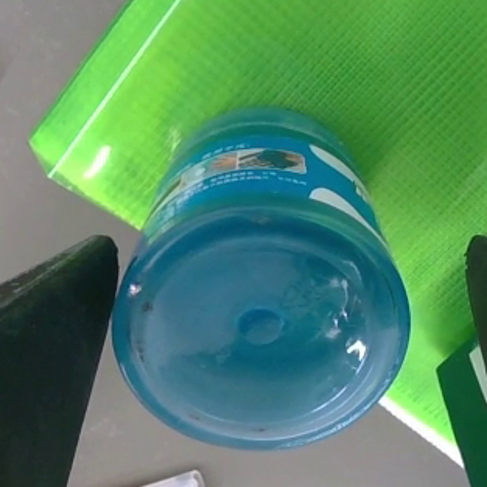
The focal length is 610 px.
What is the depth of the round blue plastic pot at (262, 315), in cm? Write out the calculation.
Physical span ≈ 6.1 cm
Opposite edges: (143, 234), (407, 340)
Span in the image = √((407 − 143)² + (340 − 234)²) = 284 px
Distance from the camera = focal length × physical span / span in the image = 610 × 6.1 / 284 = 13.1 cm
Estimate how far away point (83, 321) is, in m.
0.127
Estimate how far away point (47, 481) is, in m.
0.110
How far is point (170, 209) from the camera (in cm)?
13.4
